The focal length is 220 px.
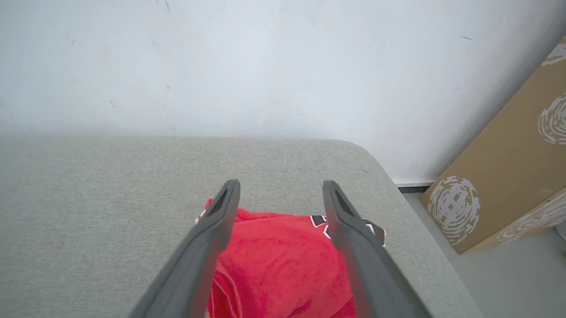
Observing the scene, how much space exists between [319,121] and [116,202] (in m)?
0.479

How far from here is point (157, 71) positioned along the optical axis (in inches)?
17.49

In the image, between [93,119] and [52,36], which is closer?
[52,36]

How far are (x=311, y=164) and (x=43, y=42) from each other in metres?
0.541

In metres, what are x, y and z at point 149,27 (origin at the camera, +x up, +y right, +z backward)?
(0.239, -0.241, -0.389)

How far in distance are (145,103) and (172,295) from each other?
0.535 m

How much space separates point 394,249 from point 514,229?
61.4cm

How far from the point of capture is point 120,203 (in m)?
0.278

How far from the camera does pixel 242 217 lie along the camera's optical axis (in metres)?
0.269

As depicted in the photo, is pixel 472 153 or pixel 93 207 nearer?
pixel 93 207

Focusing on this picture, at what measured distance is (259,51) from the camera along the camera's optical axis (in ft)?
1.479

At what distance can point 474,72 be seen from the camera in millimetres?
567

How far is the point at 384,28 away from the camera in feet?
1.504

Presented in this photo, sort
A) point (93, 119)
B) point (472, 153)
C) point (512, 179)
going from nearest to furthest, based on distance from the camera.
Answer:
point (93, 119), point (512, 179), point (472, 153)

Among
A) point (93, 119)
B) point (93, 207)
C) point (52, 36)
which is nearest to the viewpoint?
point (93, 207)

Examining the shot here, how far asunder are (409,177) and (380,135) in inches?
11.91

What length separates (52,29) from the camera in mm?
361

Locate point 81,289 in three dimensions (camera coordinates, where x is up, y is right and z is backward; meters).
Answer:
(-0.127, -0.194, -0.201)

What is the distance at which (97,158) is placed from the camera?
1.110 feet

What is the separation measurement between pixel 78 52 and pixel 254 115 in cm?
36.3

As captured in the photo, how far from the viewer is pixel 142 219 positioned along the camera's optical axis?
265 millimetres

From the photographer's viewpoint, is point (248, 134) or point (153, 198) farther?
point (248, 134)

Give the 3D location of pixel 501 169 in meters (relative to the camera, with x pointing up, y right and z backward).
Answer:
(-0.031, 0.617, -0.587)
